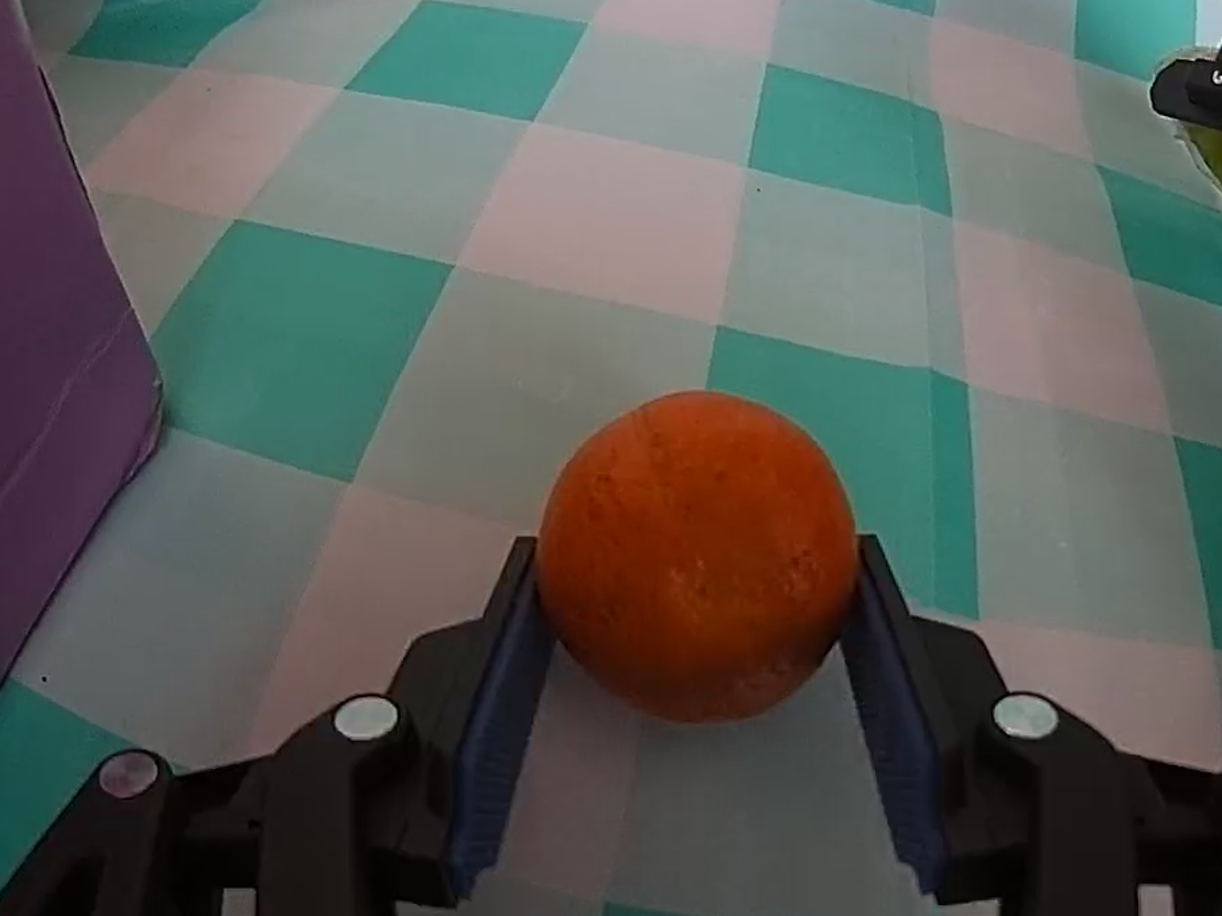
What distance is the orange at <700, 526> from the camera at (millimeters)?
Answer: 98
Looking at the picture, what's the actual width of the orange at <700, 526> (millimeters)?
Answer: 41
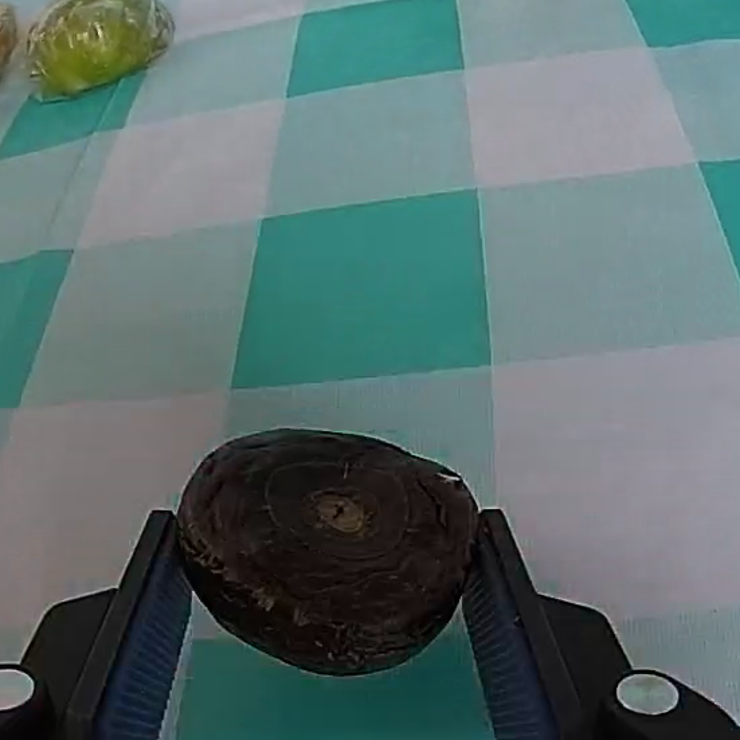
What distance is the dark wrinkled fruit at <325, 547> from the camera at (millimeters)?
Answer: 106
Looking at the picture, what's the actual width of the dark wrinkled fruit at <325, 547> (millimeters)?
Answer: 40
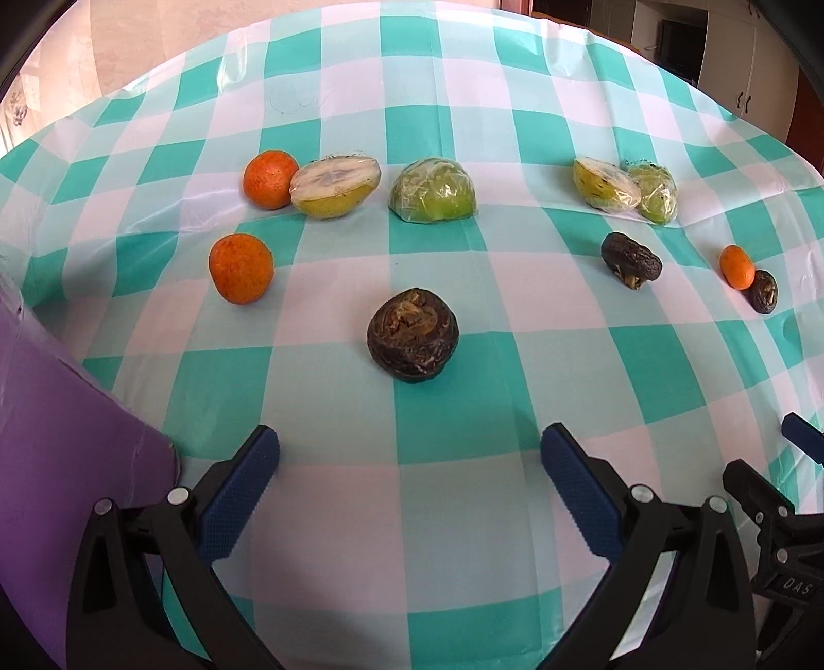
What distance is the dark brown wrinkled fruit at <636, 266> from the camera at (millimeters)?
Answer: 146
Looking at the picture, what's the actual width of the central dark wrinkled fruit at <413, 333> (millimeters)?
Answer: 34
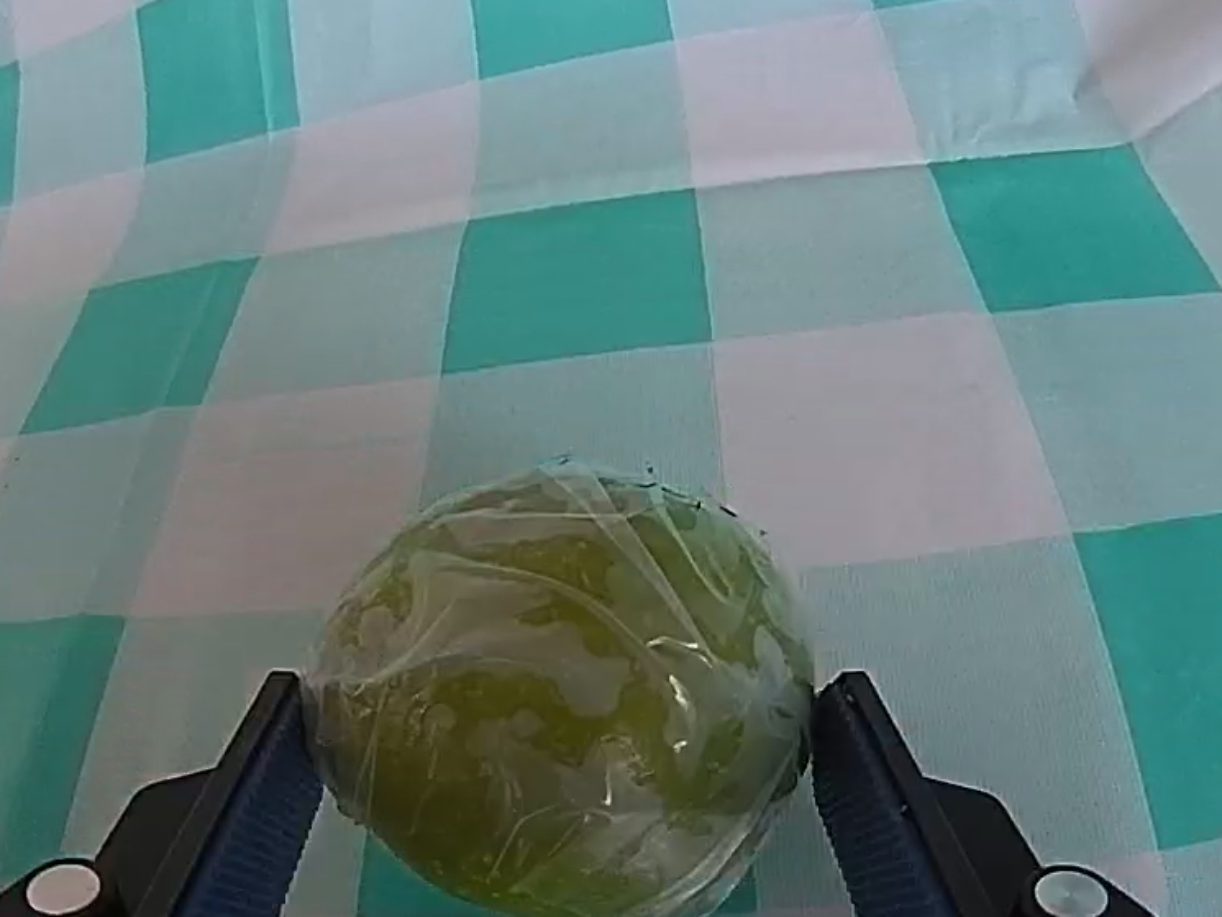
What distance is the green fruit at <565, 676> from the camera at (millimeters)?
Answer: 96
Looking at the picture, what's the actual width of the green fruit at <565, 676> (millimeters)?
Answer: 54
